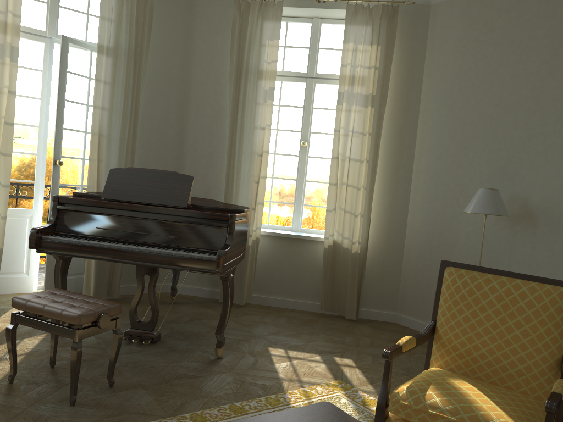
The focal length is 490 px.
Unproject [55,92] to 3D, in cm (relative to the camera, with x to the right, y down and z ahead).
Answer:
(-536, -282, 1154)

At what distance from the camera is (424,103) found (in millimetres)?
5261

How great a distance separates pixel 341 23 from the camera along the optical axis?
5694 mm

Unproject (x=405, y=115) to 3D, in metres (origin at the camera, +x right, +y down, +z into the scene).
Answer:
(1.36, -1.05, 5.34)

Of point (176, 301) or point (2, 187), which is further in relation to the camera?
point (176, 301)

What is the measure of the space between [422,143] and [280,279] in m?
2.19

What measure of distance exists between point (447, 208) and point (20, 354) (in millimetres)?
4019

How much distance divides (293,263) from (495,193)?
2.33 meters

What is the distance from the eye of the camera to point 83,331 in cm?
288

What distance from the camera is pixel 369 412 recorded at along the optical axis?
3.14m

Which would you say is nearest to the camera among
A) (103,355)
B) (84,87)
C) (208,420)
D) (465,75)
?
(208,420)

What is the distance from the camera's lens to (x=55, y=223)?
3.87 meters

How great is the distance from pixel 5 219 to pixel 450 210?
14.2 feet

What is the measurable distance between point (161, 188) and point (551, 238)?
3.29 metres

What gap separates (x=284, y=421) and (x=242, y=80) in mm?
4230

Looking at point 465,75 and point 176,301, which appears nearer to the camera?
point 465,75

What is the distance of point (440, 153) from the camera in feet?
16.6

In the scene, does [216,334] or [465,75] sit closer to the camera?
[216,334]

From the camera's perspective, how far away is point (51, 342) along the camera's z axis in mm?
3354

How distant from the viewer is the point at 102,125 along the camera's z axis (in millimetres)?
4950

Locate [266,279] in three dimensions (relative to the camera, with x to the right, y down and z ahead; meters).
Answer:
(-0.18, 0.80, 5.65)

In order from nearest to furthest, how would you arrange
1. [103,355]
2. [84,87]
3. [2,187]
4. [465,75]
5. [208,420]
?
[208,420], [103,355], [2,187], [465,75], [84,87]

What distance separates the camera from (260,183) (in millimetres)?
5435
